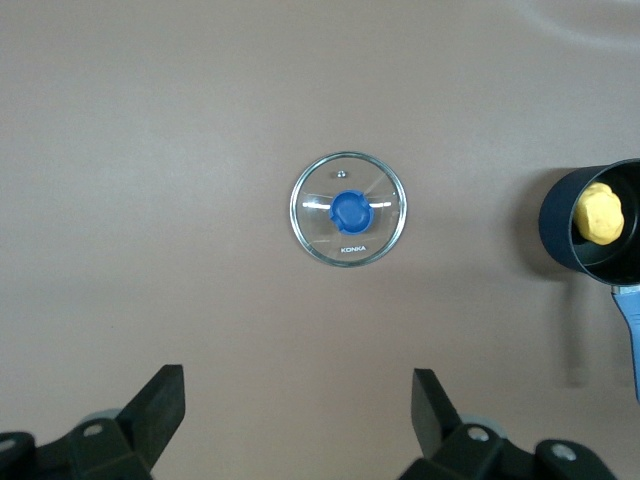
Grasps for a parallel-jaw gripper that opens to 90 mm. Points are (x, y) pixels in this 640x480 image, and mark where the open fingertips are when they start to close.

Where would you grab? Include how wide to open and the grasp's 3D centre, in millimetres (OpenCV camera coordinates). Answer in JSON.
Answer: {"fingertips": [[335, 235], [362, 187]], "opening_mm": 80, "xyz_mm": [37, -47, 560]}

